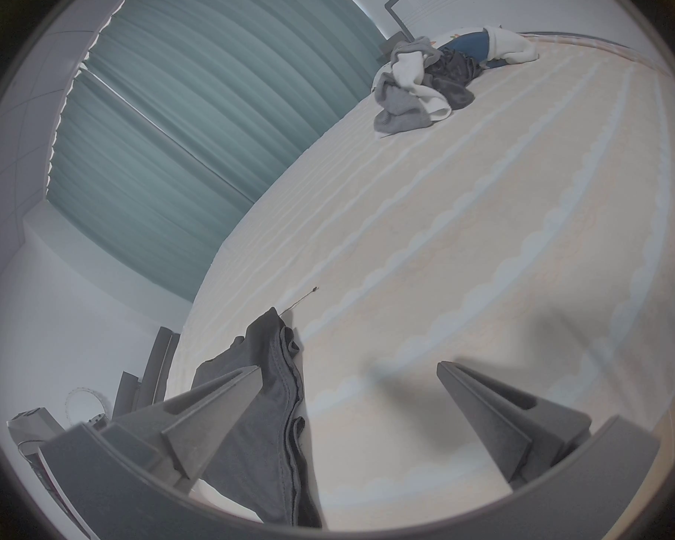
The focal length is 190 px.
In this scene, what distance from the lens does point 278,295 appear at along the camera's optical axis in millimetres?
285

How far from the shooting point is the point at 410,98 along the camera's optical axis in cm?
25.3

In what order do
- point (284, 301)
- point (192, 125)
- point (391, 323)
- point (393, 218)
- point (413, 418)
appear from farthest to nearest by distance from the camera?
point (192, 125) > point (284, 301) > point (393, 218) > point (391, 323) > point (413, 418)

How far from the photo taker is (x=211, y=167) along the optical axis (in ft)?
4.22

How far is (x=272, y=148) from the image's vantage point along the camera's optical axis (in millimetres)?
1310

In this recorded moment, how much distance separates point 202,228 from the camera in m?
1.59

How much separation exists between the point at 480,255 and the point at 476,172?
100 mm

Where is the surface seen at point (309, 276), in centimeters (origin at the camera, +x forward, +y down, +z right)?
(25.2, 0.8, -3.7)

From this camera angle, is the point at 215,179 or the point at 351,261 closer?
the point at 351,261

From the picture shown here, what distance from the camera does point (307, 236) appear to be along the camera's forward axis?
32.5cm

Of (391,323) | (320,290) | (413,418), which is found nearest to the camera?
(413,418)

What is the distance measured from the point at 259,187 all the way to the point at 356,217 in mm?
1536

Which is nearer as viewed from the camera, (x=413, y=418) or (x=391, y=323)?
(x=413, y=418)

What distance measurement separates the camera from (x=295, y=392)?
0.16 meters

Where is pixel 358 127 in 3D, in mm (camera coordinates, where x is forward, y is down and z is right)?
(557, -479, 66)

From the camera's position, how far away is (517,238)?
102 mm

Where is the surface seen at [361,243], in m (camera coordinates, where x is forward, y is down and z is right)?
(0.217, -0.031, 0.027)

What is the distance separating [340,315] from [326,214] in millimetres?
197

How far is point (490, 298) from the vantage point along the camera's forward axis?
3.95 inches

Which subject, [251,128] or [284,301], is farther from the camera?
[251,128]

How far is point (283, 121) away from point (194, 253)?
1500 mm

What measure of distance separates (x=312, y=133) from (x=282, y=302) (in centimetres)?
149.5

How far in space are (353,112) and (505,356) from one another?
3.810ft
